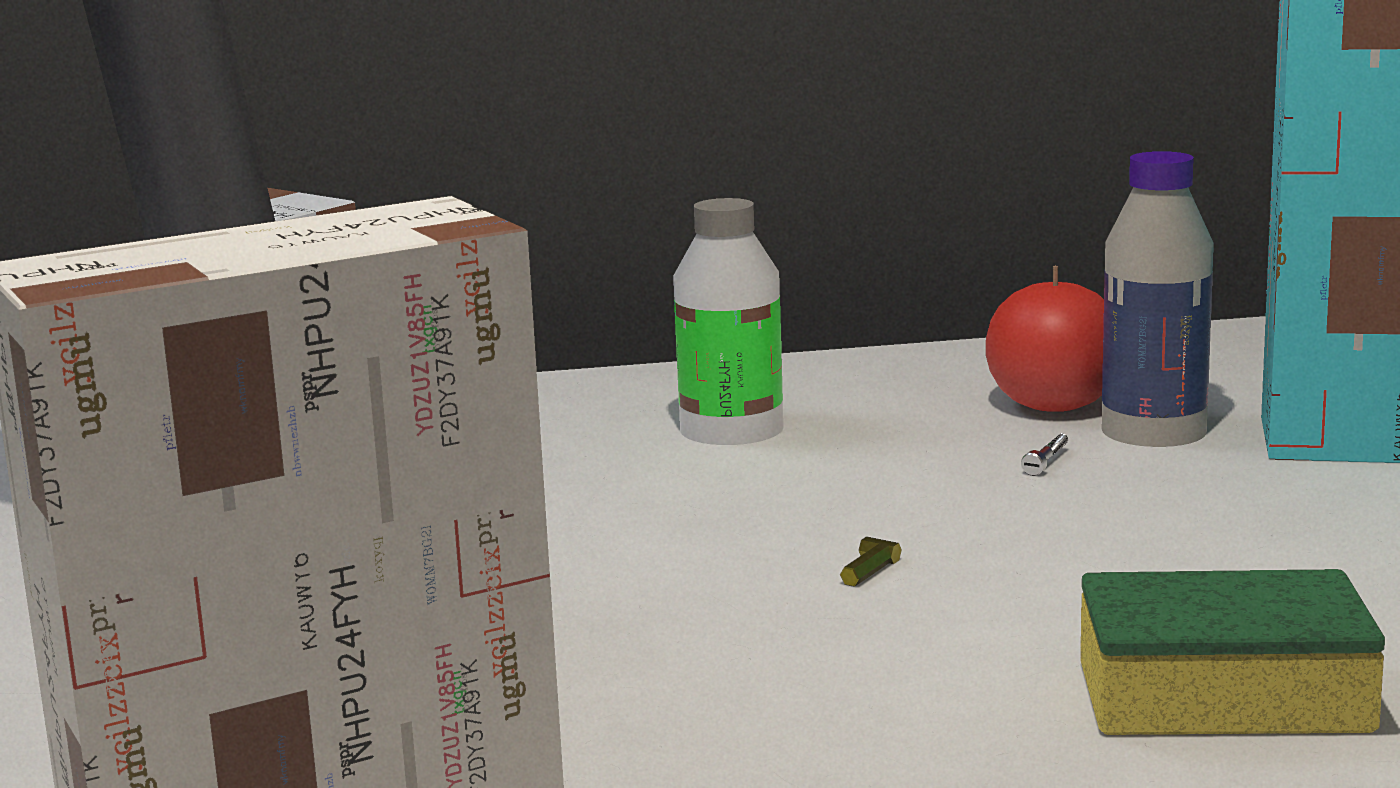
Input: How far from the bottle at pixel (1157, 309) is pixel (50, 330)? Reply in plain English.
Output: 592 mm or so.
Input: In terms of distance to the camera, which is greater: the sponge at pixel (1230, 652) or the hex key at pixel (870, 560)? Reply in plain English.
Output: Looks like the hex key.
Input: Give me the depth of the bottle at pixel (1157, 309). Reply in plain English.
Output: 1002 mm, roughly.
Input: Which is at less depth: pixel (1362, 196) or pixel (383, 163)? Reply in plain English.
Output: The closer one is pixel (1362, 196).
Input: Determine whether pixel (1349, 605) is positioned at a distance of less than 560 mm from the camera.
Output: no
